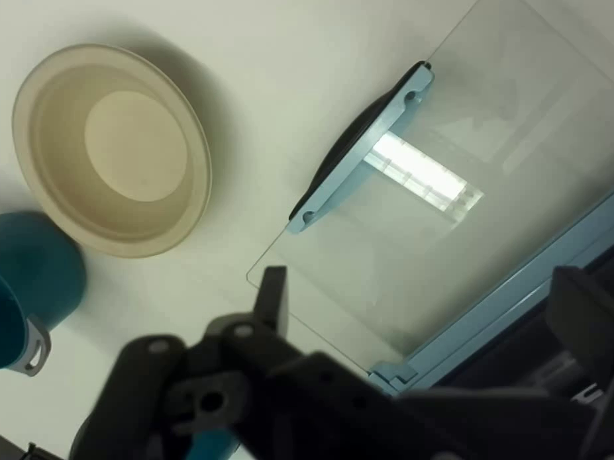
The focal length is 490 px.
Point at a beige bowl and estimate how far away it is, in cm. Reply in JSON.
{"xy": [136, 145], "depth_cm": 38.7}
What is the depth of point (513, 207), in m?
0.339
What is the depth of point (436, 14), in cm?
30.4
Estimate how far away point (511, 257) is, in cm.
35.4
